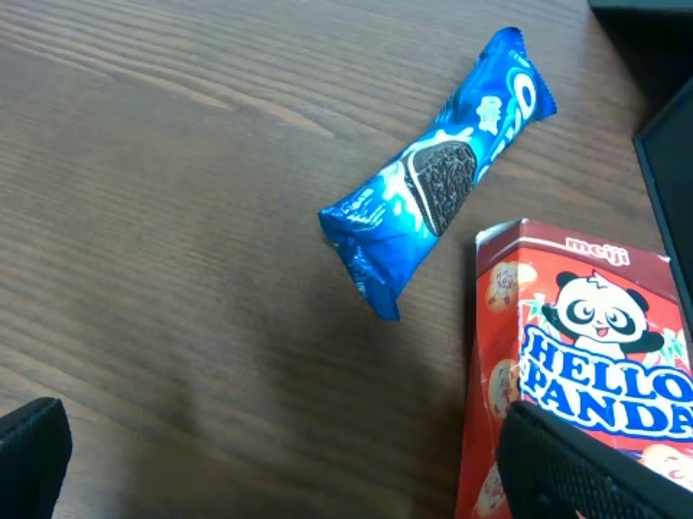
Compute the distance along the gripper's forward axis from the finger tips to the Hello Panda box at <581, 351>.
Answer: Approximately 5.7cm
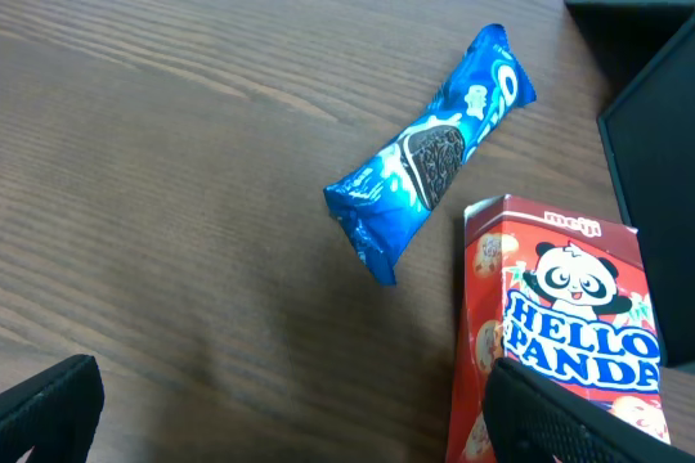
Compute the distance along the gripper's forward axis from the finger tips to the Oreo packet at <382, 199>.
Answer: Approximately 10.1cm
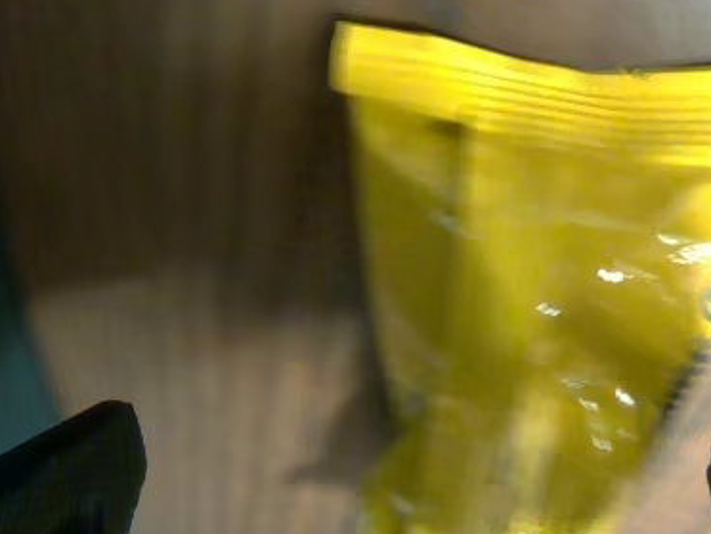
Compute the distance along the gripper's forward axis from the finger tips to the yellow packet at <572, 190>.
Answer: Approximately 1.4cm
